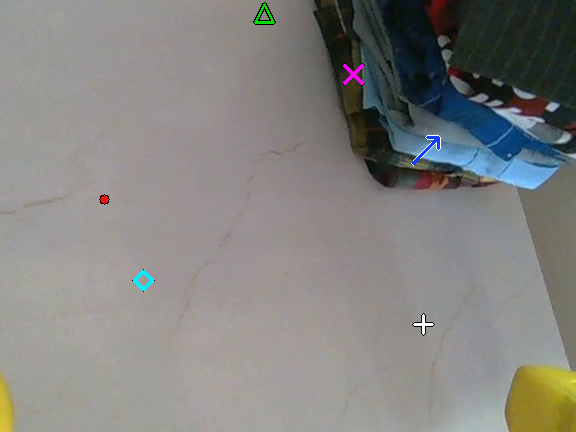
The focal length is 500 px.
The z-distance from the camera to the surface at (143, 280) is thirty-two centimetres.
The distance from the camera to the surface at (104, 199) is thirty-two centimetres.
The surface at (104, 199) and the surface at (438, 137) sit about thirty-two centimetres from each other.
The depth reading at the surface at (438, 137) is forty-eight centimetres.
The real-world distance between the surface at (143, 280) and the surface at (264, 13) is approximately thirty centimetres.
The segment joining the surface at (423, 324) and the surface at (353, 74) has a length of twenty-five centimetres.
